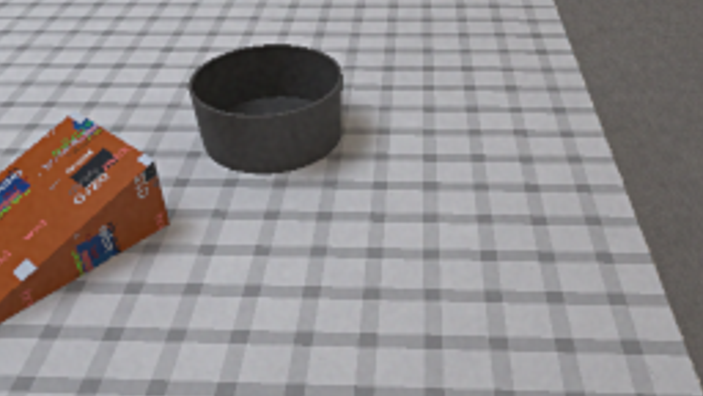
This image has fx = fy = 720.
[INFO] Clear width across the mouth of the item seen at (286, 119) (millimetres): 117
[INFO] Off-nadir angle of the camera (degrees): 52
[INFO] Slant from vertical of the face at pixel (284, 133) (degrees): 3
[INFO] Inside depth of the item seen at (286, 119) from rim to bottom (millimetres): 49
